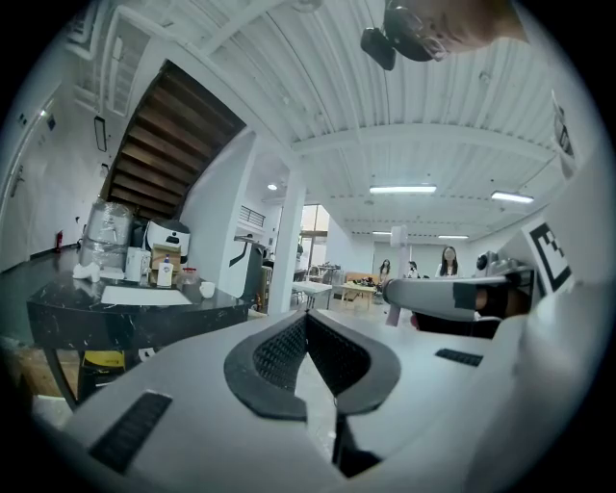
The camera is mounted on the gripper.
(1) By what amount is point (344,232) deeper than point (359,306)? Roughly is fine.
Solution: 3 feet
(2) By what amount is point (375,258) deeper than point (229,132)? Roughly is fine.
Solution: 12 feet
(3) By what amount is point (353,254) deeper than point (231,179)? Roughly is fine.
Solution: 12 feet
